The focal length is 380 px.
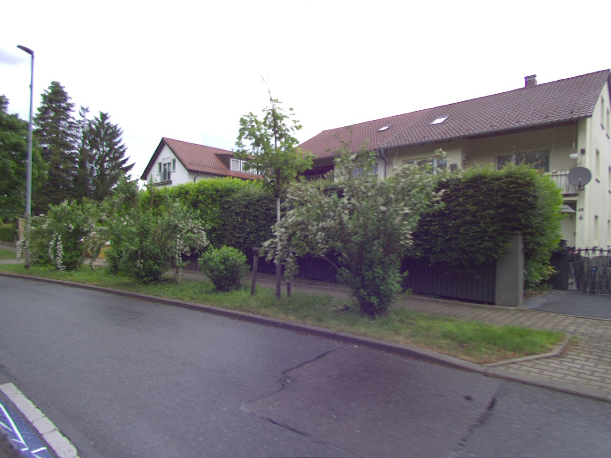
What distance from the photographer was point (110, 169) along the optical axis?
146 feet

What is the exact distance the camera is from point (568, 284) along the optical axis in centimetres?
974

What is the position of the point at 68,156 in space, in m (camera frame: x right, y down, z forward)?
(-24.79, -7.35, 40.09)

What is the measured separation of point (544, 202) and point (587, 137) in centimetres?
1044

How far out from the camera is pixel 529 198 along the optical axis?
6741mm

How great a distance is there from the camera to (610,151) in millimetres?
19781

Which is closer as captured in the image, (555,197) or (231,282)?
(555,197)

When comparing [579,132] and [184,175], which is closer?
[579,132]

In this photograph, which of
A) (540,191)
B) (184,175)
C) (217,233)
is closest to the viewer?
(540,191)

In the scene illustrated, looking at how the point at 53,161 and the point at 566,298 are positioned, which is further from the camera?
the point at 53,161

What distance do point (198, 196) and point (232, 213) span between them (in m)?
2.16

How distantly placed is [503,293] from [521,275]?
466mm

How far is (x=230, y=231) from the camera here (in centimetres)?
1244

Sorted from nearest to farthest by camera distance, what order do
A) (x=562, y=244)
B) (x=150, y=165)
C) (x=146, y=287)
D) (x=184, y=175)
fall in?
(x=562, y=244), (x=146, y=287), (x=184, y=175), (x=150, y=165)

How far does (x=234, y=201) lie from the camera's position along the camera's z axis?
1248 cm

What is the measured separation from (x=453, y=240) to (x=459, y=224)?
367 millimetres

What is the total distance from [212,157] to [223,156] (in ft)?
5.59

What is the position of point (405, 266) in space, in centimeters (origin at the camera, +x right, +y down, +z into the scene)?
(160, 58, 609)

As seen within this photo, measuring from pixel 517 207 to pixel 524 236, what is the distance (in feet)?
1.70

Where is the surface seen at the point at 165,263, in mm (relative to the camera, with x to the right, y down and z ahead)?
(-3935, 960, 10762)

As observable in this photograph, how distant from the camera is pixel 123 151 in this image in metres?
43.0

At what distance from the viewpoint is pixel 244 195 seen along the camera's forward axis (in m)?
12.2

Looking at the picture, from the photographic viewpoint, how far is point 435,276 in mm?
8069
